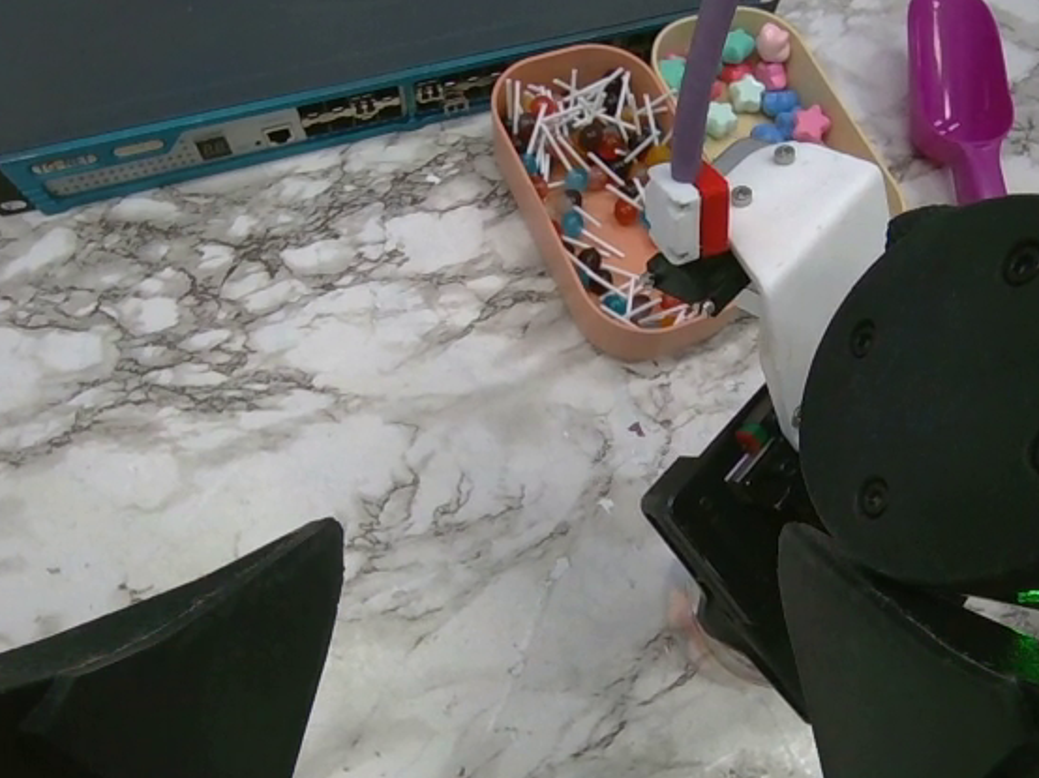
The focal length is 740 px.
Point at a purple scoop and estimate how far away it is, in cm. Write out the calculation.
Position in the image: (964, 115)
Edge pixels: (909, 97), (1009, 95)
Apparent size = √((1009 − 909)² + (97 − 95)²) = 100 px
True size ≈ 6.3 cm
Distance = focal length × true size / apparent size = 740 × 6.3 / 100 = 46.6 cm
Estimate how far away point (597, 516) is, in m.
0.388
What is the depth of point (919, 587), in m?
0.103
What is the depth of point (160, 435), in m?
0.373
